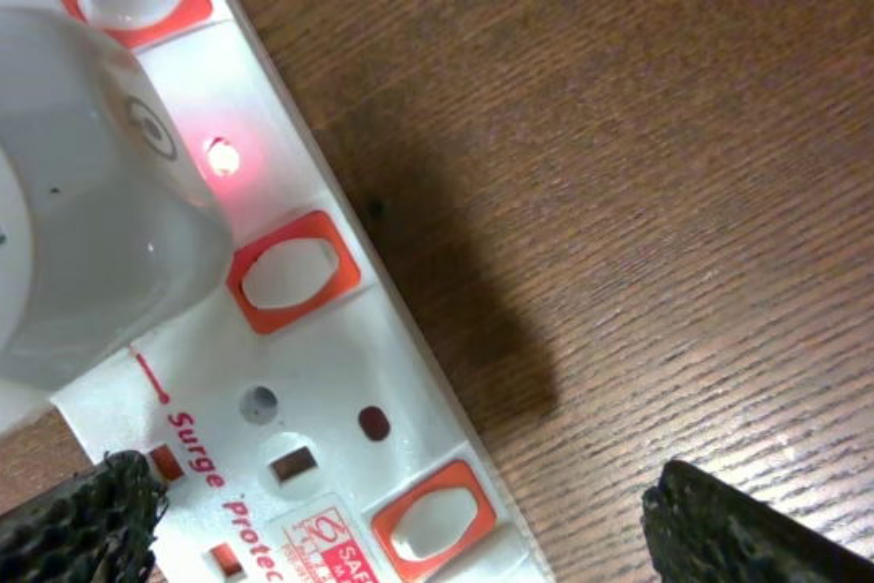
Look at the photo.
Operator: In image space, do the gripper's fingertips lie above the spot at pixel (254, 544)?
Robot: yes
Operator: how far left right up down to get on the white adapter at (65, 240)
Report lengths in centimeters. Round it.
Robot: 4 left, 5 up
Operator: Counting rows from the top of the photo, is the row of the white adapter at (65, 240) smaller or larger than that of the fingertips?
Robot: smaller
